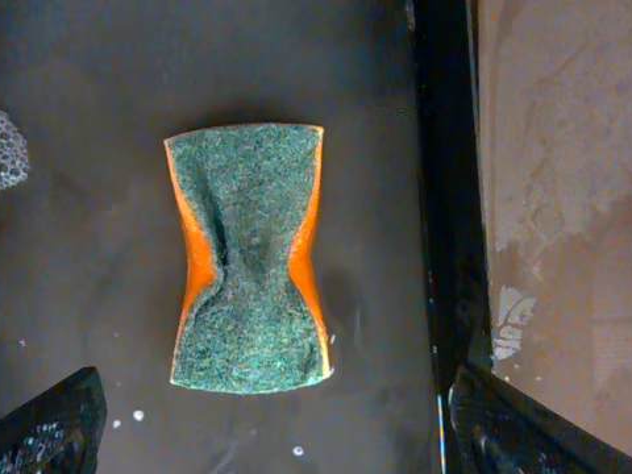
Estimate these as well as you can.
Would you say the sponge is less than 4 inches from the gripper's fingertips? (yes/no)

yes

